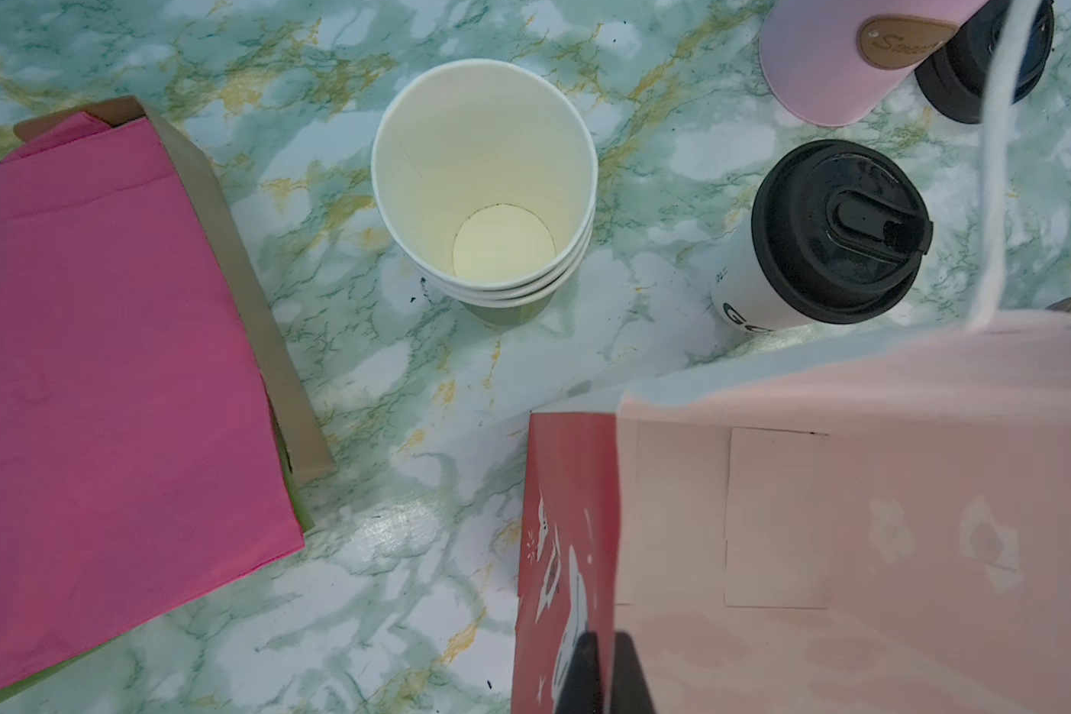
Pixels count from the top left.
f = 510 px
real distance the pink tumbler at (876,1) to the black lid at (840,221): 14.4 cm
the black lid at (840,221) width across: 8.1 cm
